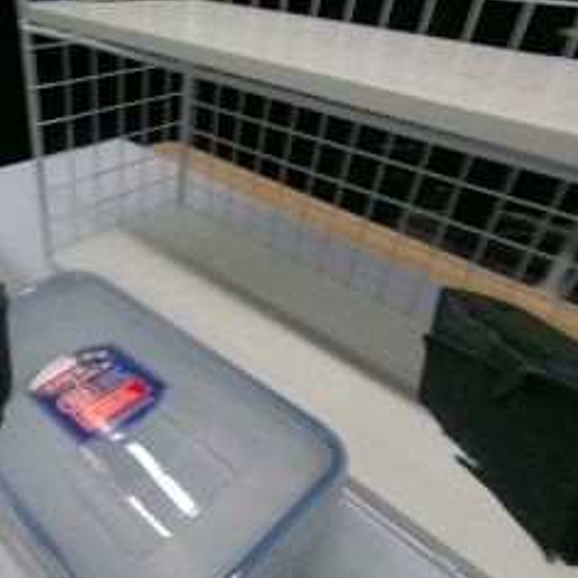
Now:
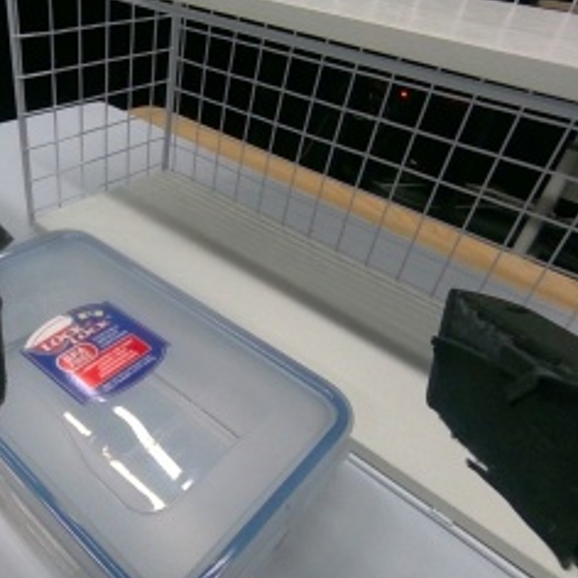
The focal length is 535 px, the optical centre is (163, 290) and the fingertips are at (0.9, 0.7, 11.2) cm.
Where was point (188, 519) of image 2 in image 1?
[180, 559]
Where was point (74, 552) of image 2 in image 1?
out of view
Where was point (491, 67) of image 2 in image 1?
[483, 129]
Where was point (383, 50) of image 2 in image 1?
[382, 111]
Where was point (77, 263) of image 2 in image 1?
[84, 304]
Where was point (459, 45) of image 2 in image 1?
[453, 107]
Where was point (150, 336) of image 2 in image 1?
[151, 378]
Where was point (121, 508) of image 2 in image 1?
[114, 550]
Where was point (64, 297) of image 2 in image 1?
[71, 338]
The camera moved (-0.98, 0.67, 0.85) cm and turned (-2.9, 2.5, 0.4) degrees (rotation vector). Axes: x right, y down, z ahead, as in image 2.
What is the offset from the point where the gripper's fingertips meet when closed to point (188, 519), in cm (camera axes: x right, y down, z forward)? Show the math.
Match in image 1: (180, 559)
Lens distortion: small
Without the rotation = (180, 559) rotated by (2.9, -2.5, -0.4) degrees = (158, 526)
Parallax in x = 158 − 188 = -30 px
Pixels from centre = 158 − 163 = -5 px
Depth = (focal length × move right − pixels from centre × move ahead) ÷ parallax = (535 × (-0.98) − (-5) × 0.85) ÷ (-30) = (-524.3 − (-4.25)) ÷ (-30) = -520.05 ÷ (-30) = 17.3 cm
Right of the camera = (x − centre x) × depth ÷ focal length = (188 − 163) × 17.3 ÷ 535 = 0.8 cm
Down from the camera = (y − centre y) × depth ÷ focal length = (519 − 290) × 17.3 ÷ 535 = 7.4 cm
Offset = (right, down, depth) − fingertips = (0.8, 7.4, 17.3) − (0.9, 0.7, 11.2) = (-0.1, 6.7, 6.1) cm
Between the fingers? no
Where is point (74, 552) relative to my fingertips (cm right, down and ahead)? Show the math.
Match in image 1: out of view, so can't triangulate
Depth ≈ 16.6 cm
Right of the camera = (x − centre x) × depth ÷ focal length = (74 − 163) × 16.6 ÷ 535 = -2.8 cm
Down from the camera = (y − centre y) × depth ÷ focal length = (552 − 290) × 16.6 ÷ 535 = 8.1 cm
Offset = (right, down, depth) − fingertips = (-2.8, 8.1, 16.6) − (0.9, 0.7, 11.2) = (-3.7, 7.4, 5.4) cm
Between the fingers? no
